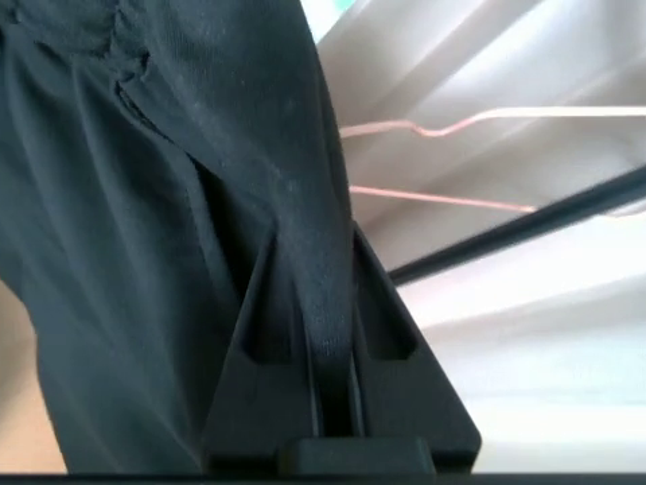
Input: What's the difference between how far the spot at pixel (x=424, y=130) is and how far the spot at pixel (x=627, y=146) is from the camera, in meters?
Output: ~0.138 m
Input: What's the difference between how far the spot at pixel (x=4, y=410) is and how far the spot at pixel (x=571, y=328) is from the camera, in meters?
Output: ~0.291 m
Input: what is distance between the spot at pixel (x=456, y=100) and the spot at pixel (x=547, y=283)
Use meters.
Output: ~0.263 m
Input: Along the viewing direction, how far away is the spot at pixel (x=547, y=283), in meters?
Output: ~0.582 m
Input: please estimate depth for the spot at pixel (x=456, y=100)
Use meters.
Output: ~0.578 m
